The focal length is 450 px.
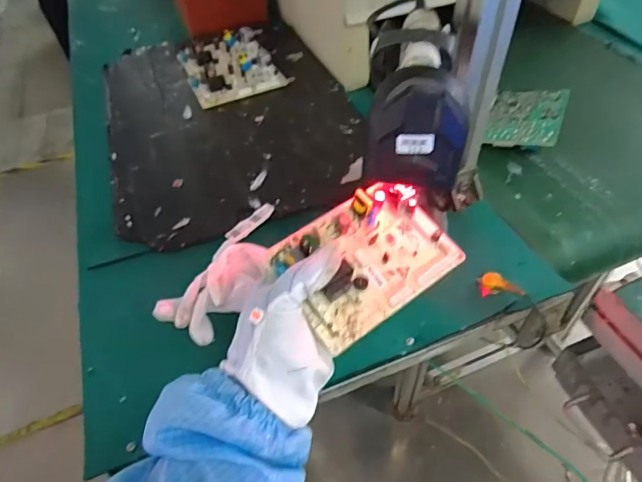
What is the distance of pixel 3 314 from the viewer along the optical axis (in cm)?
141.1

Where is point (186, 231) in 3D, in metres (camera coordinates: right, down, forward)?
(-0.151, -0.011, 0.510)

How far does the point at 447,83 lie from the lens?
31.4 centimetres

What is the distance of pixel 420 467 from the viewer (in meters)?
1.086

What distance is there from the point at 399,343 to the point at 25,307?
148.1 centimetres

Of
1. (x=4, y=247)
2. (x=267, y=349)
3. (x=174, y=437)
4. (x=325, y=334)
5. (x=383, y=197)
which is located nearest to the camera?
(x=174, y=437)

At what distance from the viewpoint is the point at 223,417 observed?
27.7 centimetres

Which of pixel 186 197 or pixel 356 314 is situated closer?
pixel 356 314

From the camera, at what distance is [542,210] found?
517 mm

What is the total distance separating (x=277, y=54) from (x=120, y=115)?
0.919ft

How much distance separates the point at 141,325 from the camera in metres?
0.428

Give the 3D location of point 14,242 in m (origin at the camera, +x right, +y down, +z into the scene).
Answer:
(-1.133, 0.004, 1.679)

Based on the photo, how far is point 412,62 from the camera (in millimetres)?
357

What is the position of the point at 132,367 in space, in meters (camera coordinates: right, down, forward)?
(-0.168, 0.113, 0.406)

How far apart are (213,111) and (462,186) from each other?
0.390 metres

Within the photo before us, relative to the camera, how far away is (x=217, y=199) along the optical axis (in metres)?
0.539

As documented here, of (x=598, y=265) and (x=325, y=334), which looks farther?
(x=598, y=265)

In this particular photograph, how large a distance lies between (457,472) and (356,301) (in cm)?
88.5

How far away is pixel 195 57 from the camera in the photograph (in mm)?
786

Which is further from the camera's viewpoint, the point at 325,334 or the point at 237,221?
the point at 237,221

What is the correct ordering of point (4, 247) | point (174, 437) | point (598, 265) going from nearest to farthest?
point (174, 437) < point (598, 265) < point (4, 247)

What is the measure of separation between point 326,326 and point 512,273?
221 millimetres

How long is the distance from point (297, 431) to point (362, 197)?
0.608 ft
